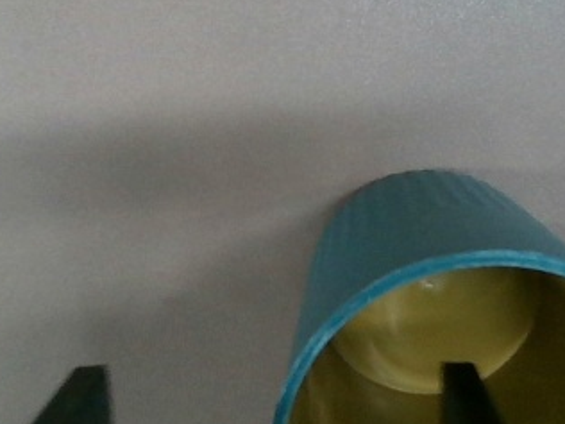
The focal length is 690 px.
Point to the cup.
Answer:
[496,394]

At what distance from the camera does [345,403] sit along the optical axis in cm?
20.1

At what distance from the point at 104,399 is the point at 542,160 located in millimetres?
139

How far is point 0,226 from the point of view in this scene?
0.750ft

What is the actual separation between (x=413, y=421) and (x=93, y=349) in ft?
0.346

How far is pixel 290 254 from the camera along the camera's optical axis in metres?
0.221

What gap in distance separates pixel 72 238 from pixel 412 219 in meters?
0.118

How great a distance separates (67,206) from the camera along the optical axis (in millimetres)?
225

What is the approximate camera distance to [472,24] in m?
0.198

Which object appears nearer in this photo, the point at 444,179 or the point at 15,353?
the point at 444,179

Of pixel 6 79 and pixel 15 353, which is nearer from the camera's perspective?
pixel 6 79

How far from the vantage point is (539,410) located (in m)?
0.187

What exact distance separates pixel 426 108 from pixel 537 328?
7.4 centimetres

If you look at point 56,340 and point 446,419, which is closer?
point 446,419

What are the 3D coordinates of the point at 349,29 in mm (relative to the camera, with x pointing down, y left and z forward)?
(-55, -20, 202)

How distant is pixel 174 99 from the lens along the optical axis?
21.3 cm

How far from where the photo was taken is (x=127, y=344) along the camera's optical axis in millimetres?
234

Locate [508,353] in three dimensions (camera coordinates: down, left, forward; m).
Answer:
(0.043, -0.070, 0.215)
